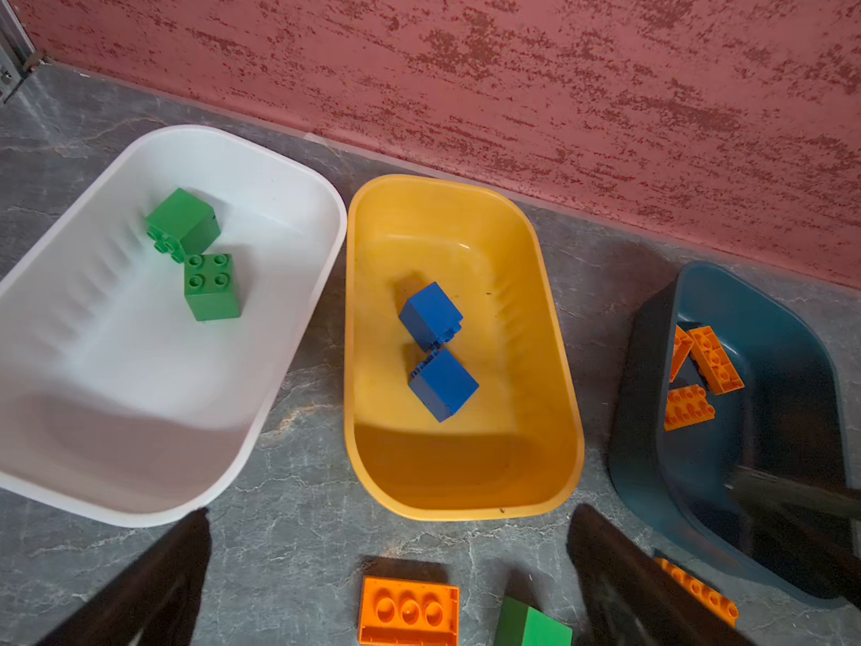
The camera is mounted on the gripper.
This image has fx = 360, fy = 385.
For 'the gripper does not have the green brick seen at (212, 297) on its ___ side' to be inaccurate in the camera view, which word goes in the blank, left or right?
left
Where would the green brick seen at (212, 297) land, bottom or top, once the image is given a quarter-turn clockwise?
top
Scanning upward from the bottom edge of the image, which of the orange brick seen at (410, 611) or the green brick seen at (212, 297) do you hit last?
the green brick
